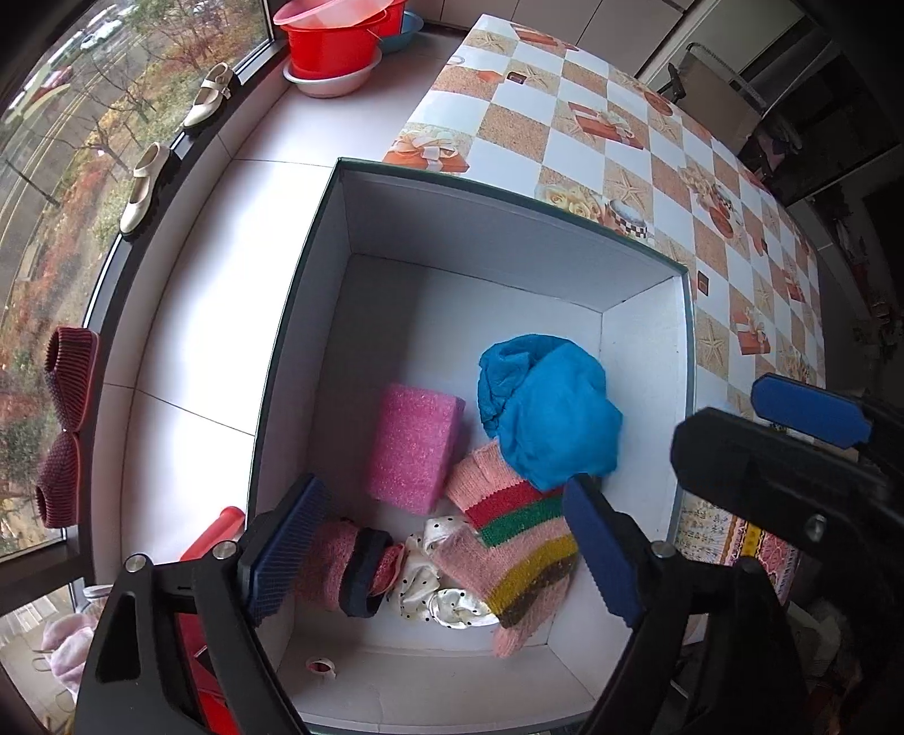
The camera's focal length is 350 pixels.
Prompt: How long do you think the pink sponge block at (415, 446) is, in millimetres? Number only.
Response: 71

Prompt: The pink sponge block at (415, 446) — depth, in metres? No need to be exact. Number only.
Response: 0.19

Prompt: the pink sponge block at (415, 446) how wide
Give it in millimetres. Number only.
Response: 46

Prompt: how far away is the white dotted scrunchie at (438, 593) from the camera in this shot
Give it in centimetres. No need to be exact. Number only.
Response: 19

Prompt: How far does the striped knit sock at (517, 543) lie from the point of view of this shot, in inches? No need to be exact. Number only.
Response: 7

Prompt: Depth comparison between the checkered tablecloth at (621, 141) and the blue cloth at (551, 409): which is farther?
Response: checkered tablecloth

